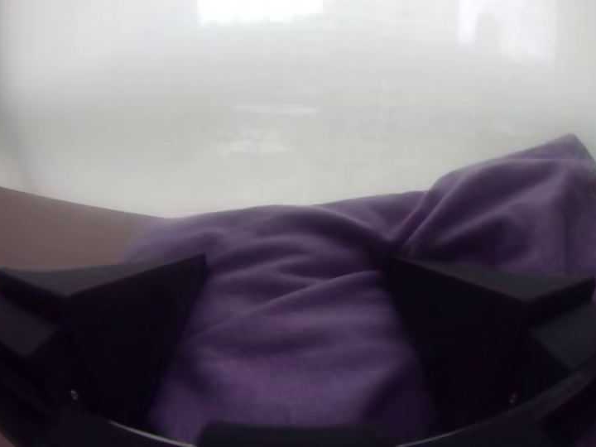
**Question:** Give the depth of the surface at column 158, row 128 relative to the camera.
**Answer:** Approximately 36.7 centimetres

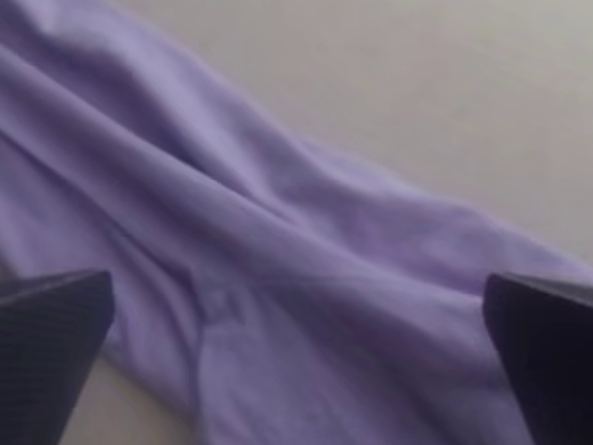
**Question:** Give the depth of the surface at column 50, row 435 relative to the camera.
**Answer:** Approximately 8.5 centimetres

